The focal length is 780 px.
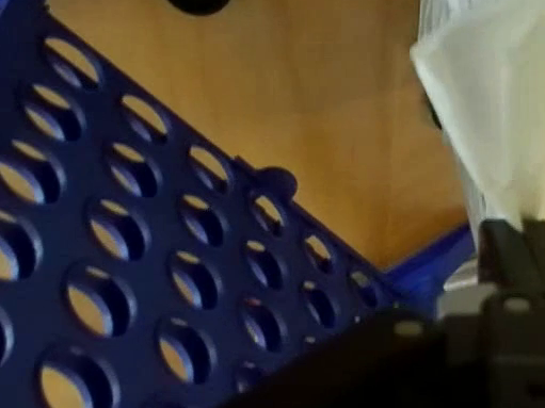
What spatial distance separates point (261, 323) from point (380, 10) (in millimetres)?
148

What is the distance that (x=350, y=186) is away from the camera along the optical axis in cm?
41.6

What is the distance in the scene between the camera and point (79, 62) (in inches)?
12.34

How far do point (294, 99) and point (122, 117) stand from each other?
0.344 feet

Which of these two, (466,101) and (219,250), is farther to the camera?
(219,250)

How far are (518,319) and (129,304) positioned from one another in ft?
0.517

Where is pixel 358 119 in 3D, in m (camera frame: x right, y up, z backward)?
(0.043, 0.042, -0.386)

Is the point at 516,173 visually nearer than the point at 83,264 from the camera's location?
Yes

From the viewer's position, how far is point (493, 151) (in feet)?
0.536

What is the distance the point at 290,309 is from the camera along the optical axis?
31.7cm

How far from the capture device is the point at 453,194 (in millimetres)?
419

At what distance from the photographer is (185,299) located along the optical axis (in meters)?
0.274

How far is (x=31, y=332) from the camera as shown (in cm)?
22.2

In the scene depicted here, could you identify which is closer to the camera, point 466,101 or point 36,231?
point 466,101

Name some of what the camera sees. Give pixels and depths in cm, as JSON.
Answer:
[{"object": "thin white paper towel", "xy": [487, 81], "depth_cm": 16.2}]

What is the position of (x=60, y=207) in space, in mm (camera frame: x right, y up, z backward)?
(-64, -1, -253)

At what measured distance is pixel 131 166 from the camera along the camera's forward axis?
0.291 meters

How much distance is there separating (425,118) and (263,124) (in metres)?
0.080
